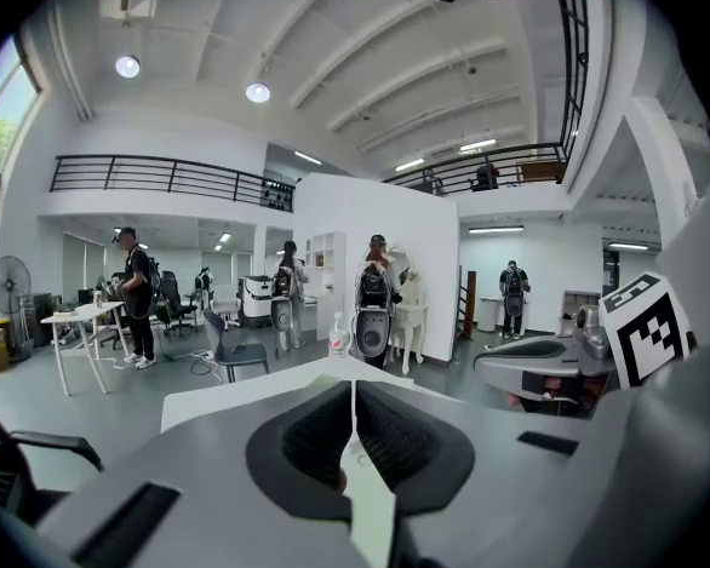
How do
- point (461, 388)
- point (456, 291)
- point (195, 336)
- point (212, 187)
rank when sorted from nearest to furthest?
point (461, 388), point (456, 291), point (195, 336), point (212, 187)

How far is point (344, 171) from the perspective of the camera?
19.611ft

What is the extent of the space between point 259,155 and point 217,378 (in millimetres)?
5418

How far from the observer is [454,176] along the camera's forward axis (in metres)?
3.82

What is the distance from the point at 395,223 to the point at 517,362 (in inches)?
115.83

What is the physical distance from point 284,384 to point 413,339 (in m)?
2.25

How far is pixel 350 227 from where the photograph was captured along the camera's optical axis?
3.44 m

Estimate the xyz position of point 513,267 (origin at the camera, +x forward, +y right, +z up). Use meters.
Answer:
(3.483, 3.635, 0.431)

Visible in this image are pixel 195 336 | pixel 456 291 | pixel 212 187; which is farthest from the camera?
pixel 212 187

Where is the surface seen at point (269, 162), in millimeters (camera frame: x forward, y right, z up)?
(4986, -2691, 3894)

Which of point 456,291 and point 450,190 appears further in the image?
point 450,190

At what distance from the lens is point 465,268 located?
4.32 meters

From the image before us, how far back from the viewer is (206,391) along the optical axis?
43.6 centimetres

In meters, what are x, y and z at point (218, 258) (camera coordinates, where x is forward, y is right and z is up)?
(4.878, -4.182, 0.826)

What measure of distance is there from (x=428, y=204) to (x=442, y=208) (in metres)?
0.24

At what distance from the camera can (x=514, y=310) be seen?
3417mm

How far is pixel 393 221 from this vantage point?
2847 millimetres

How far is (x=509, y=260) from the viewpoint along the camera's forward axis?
11.993 feet

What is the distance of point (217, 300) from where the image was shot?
3472mm

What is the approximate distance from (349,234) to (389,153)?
198.87 inches

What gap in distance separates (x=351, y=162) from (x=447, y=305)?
20.391 ft

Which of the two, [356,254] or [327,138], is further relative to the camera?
[327,138]

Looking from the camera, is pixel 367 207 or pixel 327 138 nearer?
pixel 367 207
